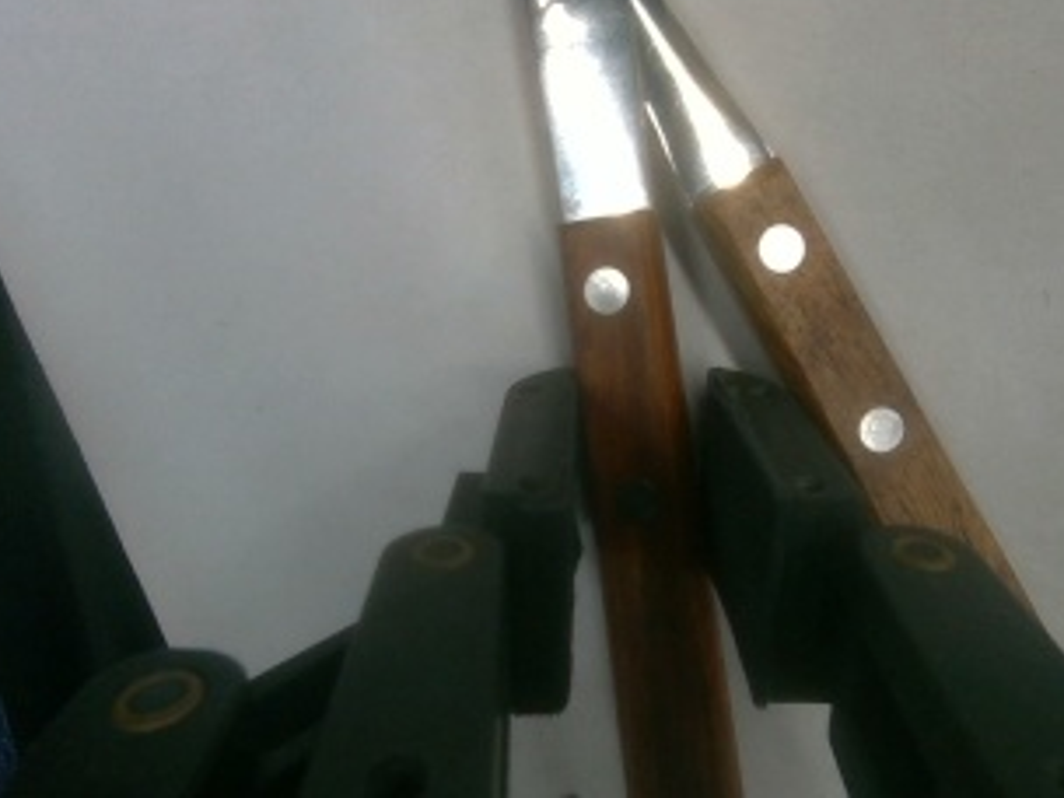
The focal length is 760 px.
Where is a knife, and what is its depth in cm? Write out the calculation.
Location: (680, 754)
Edges: (580, 384), (677, 371)
Size in the image = sqrt((677 - 580)^2 + (384 - 371)^2) = 98 px
Real size ≈ 1.1 cm
Distance = focal length * real size / size in the image = 760 * 1.1 / 98 = 8.5 cm
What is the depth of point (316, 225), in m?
0.109
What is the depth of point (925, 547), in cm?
6.5
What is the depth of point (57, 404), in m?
0.110
